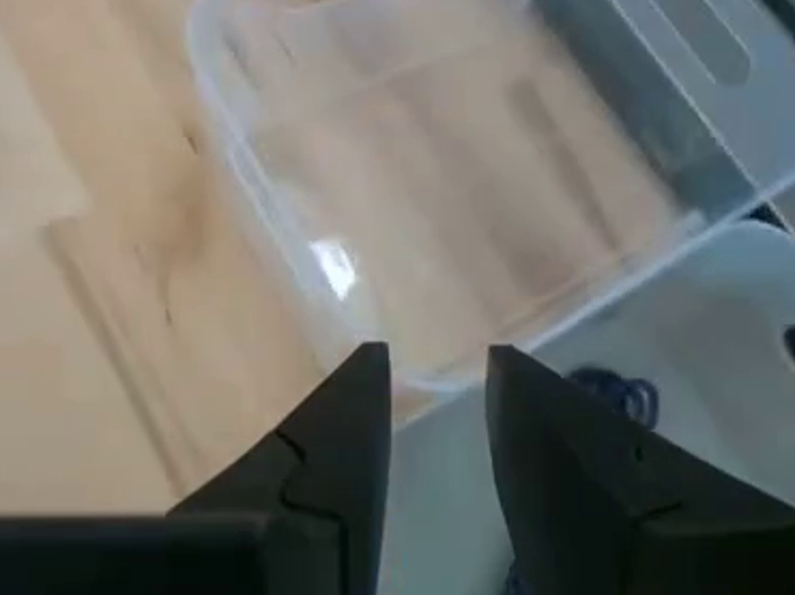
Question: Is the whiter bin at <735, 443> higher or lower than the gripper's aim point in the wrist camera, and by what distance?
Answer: 11.4 cm down.

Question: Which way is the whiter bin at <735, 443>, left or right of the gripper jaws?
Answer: Should be right.

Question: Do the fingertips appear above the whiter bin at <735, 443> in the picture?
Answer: Yes.

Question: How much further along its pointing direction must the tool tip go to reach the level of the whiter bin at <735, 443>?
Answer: It's 13.7 cm.

